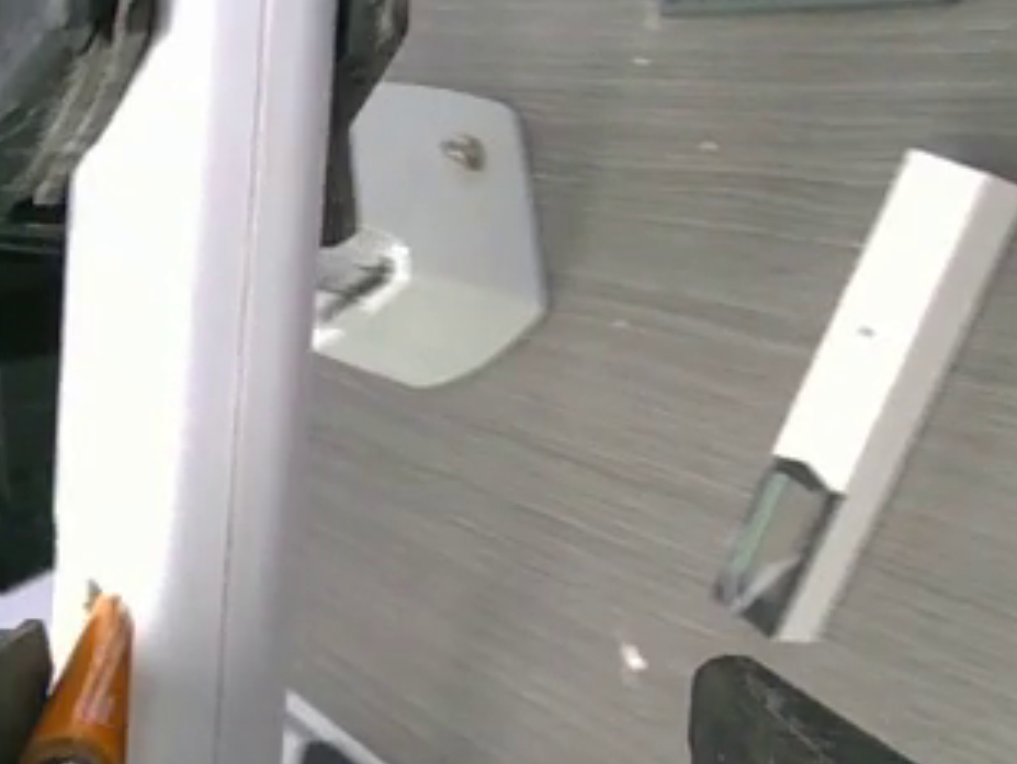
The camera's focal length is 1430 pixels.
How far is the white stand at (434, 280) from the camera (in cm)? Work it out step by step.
Physical size ≈ 12.1 cm
Edge pixels: (410, 382), (477, 101)
Size in pixels = √((477 - 410)² + (382 - 101)²) = 289 px
Distance = focal length × physical size / size in pixels = 1430 × 12.1 / 289 = 59.9 cm
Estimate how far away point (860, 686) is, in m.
0.443
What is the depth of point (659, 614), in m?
0.517
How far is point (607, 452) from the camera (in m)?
0.546
